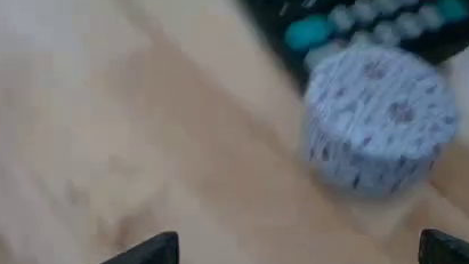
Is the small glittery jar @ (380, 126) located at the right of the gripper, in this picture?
yep
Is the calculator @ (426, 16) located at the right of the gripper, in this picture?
yep
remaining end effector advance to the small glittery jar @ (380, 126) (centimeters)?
5 centimeters
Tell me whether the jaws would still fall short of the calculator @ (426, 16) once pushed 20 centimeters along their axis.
nope
